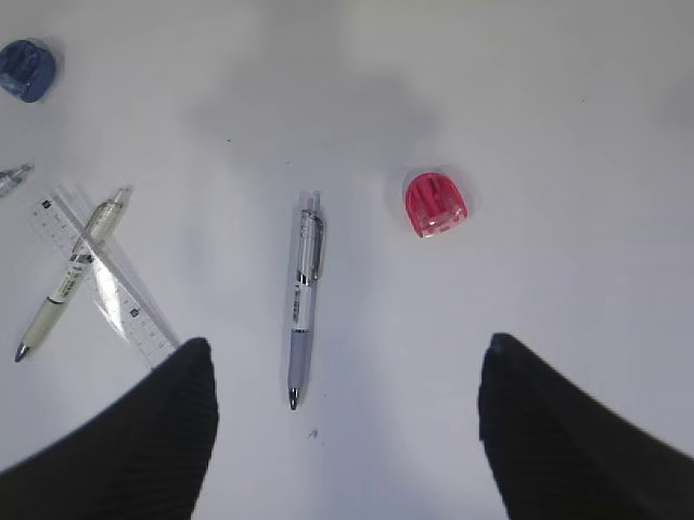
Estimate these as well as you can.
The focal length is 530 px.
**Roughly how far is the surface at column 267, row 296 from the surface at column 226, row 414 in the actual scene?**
4 inches

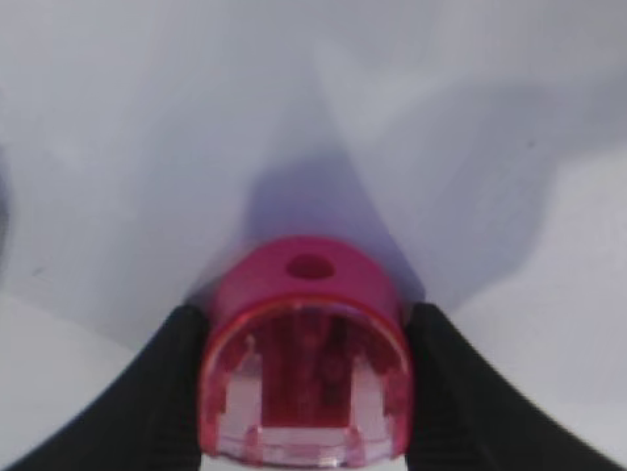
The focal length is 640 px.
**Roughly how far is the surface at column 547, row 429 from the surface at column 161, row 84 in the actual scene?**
3 inches

